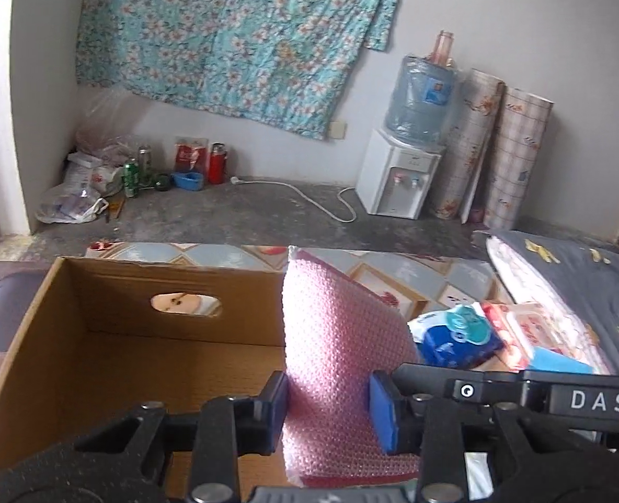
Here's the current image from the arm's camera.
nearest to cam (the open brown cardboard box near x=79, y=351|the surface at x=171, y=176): The open brown cardboard box near x=79, y=351
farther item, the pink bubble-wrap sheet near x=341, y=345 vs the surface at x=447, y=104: The surface at x=447, y=104
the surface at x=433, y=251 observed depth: 1.68 metres
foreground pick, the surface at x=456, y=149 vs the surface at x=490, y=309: The surface at x=490, y=309
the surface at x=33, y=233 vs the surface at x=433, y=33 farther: The surface at x=433, y=33
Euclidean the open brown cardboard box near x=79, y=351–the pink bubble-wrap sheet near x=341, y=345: 0.39 metres
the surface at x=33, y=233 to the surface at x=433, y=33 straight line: 1.93 metres
